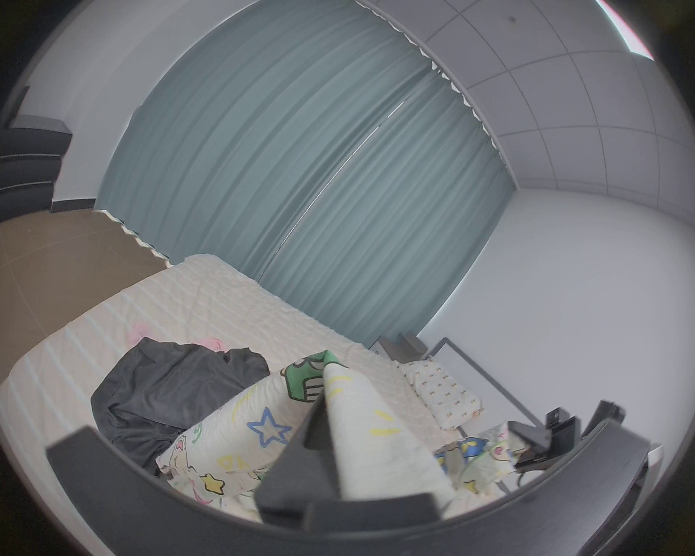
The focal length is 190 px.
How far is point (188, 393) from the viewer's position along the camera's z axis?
257mm

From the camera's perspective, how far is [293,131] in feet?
3.497

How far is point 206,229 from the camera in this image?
1.134m

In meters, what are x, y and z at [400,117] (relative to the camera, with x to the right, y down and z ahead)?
(0.433, -1.280, 1.187)

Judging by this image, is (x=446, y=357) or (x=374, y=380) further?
(x=446, y=357)

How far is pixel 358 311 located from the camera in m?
1.688

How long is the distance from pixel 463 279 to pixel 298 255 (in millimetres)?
1720

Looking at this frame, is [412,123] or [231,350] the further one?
[412,123]

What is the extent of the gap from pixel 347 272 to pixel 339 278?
82mm

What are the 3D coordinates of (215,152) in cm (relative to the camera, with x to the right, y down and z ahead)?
(-89.7, -86.5, 97.9)

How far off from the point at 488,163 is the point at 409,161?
1.053m

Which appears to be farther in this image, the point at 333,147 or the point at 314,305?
the point at 314,305

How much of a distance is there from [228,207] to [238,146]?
43.4cm

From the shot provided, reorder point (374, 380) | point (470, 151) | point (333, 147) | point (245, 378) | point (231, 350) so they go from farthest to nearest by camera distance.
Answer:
point (470, 151) → point (333, 147) → point (374, 380) → point (231, 350) → point (245, 378)

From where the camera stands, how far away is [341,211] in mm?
1353

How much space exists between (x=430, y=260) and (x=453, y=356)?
91.2 cm

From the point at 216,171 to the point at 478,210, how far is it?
2.374 metres

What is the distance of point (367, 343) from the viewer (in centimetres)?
185.1

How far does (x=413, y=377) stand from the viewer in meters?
1.302

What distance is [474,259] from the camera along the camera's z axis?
1.836m

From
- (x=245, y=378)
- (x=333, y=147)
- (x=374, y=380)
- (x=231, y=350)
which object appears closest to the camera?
(x=245, y=378)

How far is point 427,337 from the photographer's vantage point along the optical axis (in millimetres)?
1826

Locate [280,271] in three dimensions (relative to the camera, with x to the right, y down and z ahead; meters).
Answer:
(-0.497, -0.046, 1.386)
